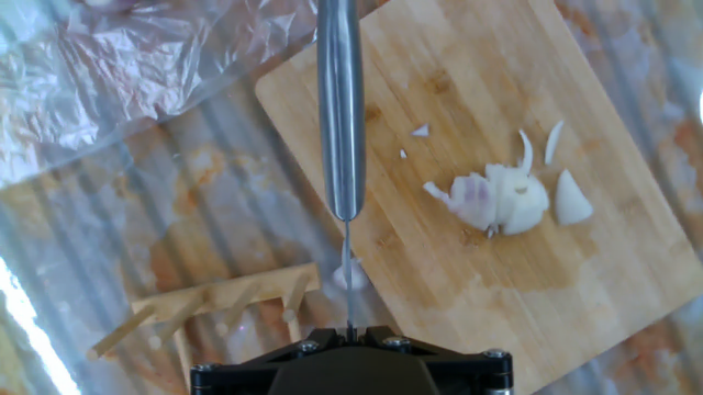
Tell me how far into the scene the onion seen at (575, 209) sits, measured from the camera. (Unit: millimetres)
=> roughly 395 millimetres
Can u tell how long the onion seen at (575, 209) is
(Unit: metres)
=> roughly 0.033 metres
